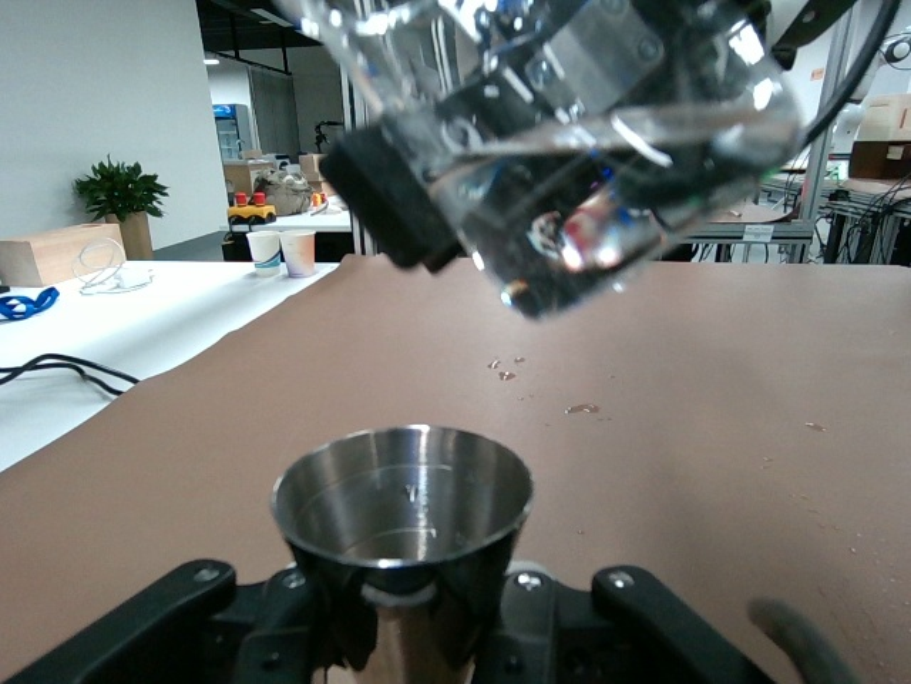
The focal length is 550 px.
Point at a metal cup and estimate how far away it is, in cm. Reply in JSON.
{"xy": [403, 519], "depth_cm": 14.0}
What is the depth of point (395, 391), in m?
0.573
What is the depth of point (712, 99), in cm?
14.7
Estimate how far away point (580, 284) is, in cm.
15.9
